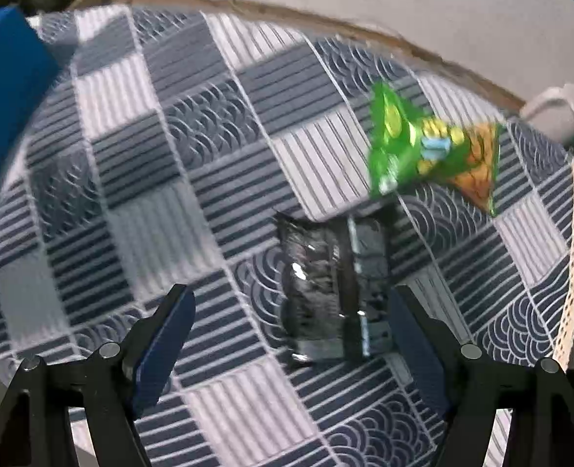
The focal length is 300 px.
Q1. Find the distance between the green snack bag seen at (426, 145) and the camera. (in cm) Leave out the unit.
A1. 17.4

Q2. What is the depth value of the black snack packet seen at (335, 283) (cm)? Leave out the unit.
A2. 19.1

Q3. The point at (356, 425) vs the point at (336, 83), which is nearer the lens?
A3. point at (356, 425)

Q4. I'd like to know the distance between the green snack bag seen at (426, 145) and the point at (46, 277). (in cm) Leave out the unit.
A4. 30.9

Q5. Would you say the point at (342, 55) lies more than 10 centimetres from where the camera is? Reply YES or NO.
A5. YES

